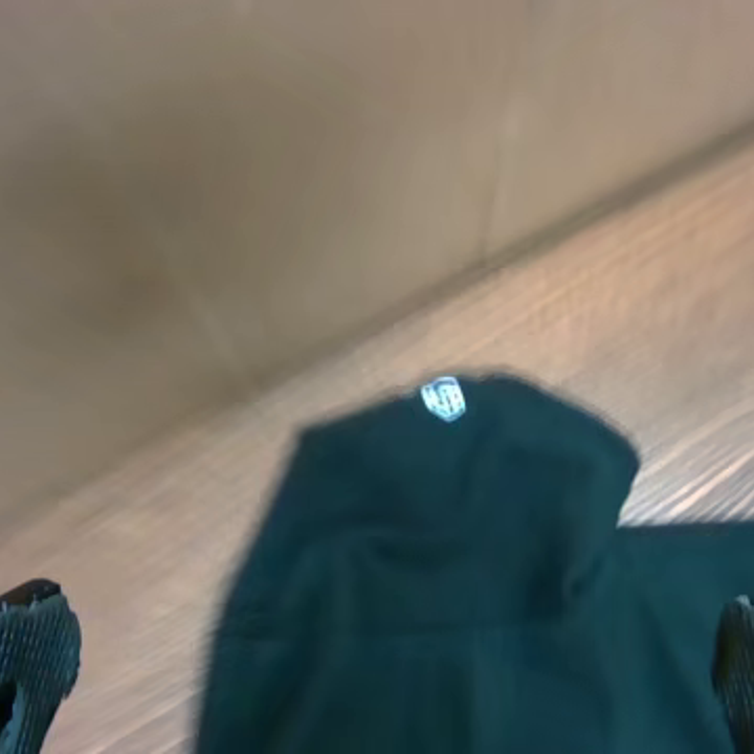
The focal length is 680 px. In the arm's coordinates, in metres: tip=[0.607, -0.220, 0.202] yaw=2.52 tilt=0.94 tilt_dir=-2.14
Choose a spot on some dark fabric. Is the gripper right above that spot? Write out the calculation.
Dark fabric: at (457, 621)
Going straight down, the gripper lands at: (429, 696)
Gap right in the picture: about 0.012 m
Gap up in the picture: about 0.030 m
Picture right, in the arm's axes = (cos(yaw), sin(yaw)) = (cos(2.52), sin(2.52)) = (-0.813, 0.582)
Picture up, in the arm's axes = (-sin(yaw), cos(yaw)) = (-0.582, -0.813)
Move = gap right * picture right + gap up * picture up = 0.012 * (-0.813, 0.582) + 0.030 * (-0.582, -0.813) = (-0.027, -0.017) m
Target = tip + move = (0.607, -0.220) + (-0.027, -0.017) = (0.580, -0.237) m
Length of the move = sqrt((-0.027)^2 + (-0.017)^2) = 0.032 m
Lined up (within 0.02 m)? 0.032 >= 0.02, so no
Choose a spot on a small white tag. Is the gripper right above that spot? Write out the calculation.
Small white tag: at (442, 394)
Going straight down, the gripper lands at: (429, 696)
Gap right in the picture: about 0.009 m
Gap up in the picture: about 0.135 m
Picture right, in the arm's axes = (cos(yaw), sin(yaw)) = (cos(2.52), sin(2.52)) = (-0.813, 0.582)
Picture up, in the arm's axes = (-sin(yaw), cos(yaw)) = (-0.582, -0.813)
Move = gap right * picture right + gap up * picture up = 0.009 * (-0.813, 0.582) + 0.135 * (-0.582, -0.813) = (-0.086, -0.105) m
Target = tip + move = (0.607, -0.220) + (-0.086, -0.105) = (0.521, -0.325) m
Length of the move = sqrt((-0.086)^2 + (-0.105)^2) = 0.136 m
Lined up (within 0.02 m)? 0.136 >= 0.02, so no
